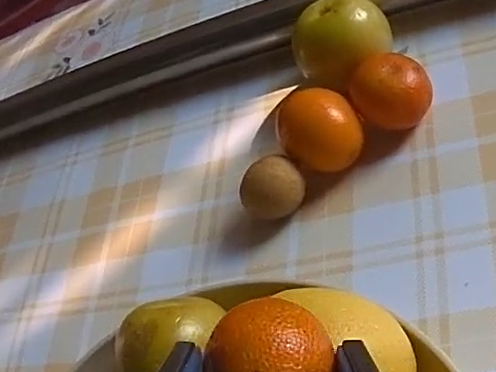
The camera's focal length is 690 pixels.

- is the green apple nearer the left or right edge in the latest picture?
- Right.
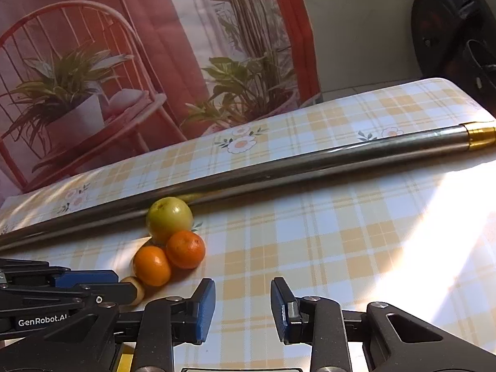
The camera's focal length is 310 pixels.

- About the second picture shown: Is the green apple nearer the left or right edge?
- Left.
